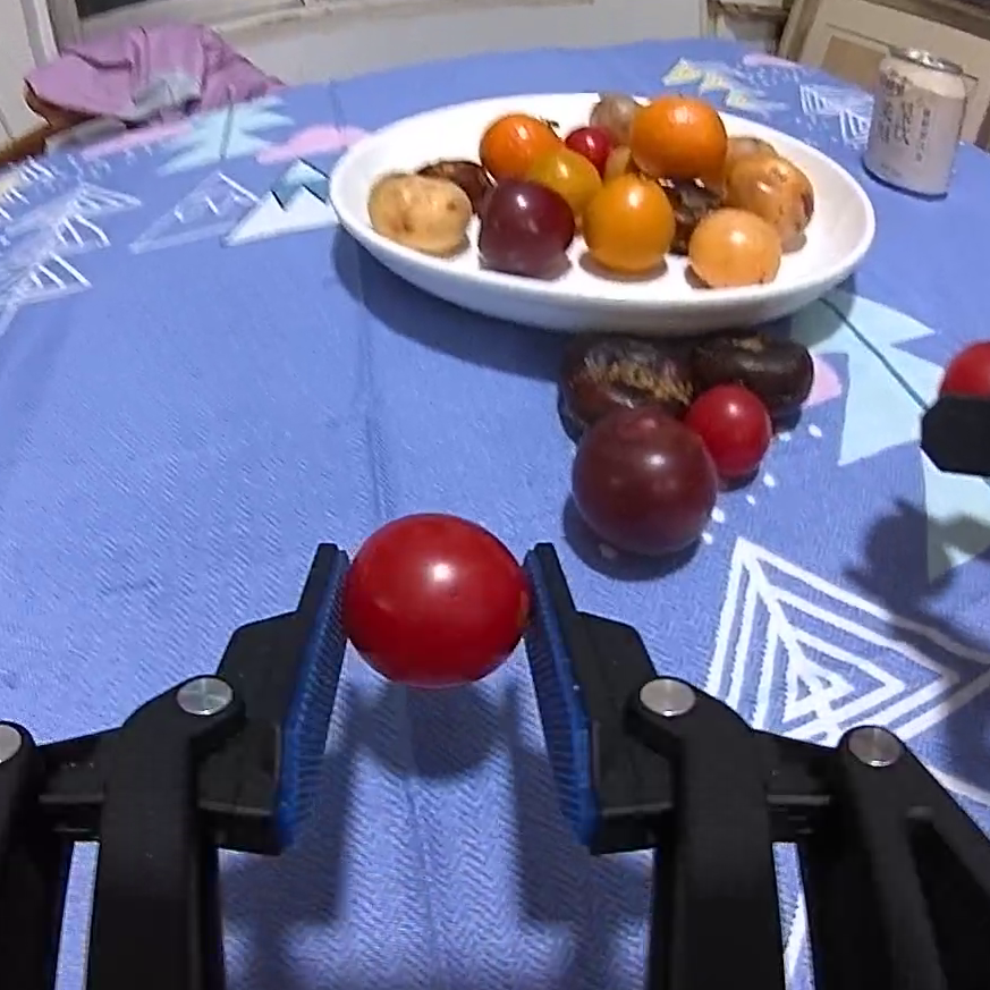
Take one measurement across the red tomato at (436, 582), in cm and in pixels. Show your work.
Real span ≈ 2.8 cm
Endpoints: (436, 514), (436, 687)
Span in pixels = 687 - 514 = 173 px
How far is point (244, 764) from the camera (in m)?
0.07
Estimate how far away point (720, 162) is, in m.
0.29
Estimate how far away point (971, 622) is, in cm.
14.6
